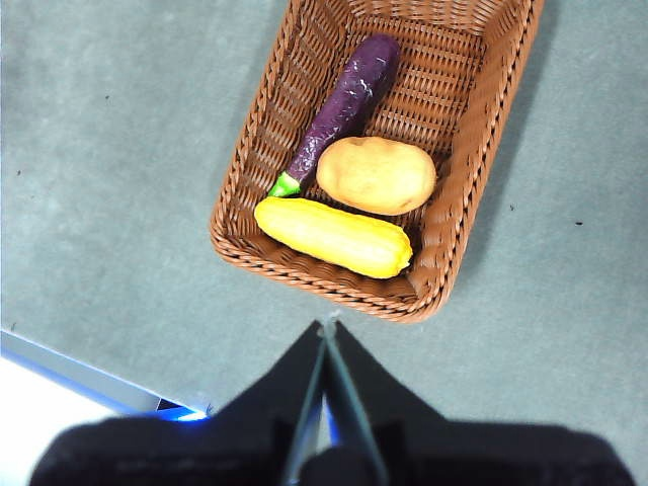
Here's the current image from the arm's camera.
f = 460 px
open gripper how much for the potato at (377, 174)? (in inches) 2.2
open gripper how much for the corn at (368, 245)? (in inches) 1.6
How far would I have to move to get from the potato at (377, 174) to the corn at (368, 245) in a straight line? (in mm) 54
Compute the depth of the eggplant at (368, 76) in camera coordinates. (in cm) 36.9
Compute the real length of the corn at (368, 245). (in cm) 13.1
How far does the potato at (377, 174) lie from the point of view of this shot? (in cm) 33.8
